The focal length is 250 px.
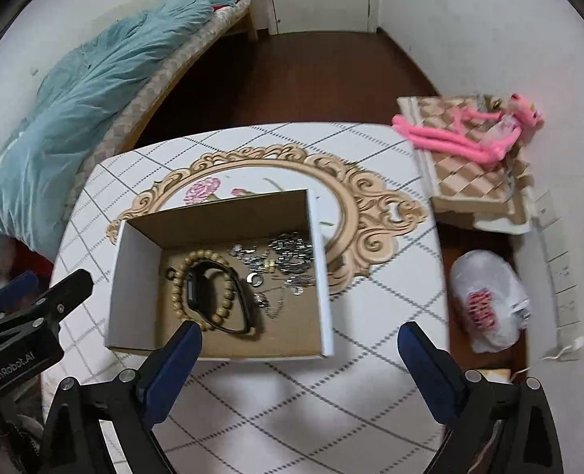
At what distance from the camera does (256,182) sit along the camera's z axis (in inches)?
11.16

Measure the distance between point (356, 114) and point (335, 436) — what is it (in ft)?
3.781

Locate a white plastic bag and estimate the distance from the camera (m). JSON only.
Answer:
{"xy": [488, 298], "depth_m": 0.430}

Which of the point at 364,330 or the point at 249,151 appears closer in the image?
the point at 364,330

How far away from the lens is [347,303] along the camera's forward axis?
0.212m

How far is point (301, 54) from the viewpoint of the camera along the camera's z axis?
1.365 metres

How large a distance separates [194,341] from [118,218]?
11.73 inches

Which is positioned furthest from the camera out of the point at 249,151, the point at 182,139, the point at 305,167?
the point at 182,139

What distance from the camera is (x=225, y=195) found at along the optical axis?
0.281 metres

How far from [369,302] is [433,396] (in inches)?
5.75

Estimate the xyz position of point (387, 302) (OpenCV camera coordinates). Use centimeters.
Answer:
(8.7, 5.9, 20.7)

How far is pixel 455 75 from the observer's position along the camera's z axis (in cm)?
72.8

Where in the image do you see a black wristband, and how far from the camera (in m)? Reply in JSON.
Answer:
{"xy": [245, 302], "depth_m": 0.200}

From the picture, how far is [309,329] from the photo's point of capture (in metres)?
0.205

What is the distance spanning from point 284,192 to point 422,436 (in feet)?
0.823

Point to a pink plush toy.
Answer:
[480,139]

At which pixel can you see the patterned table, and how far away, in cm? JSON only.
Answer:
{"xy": [381, 302], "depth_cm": 20.8}

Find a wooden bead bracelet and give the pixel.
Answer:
(177, 290)

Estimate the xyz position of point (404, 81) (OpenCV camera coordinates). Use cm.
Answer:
(64.8, -93.2, 112.9)

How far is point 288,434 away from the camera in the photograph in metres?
0.164

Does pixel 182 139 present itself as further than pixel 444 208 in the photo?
No

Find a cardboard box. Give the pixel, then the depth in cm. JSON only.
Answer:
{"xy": [134, 286], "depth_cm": 20.2}

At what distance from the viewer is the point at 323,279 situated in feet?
0.500
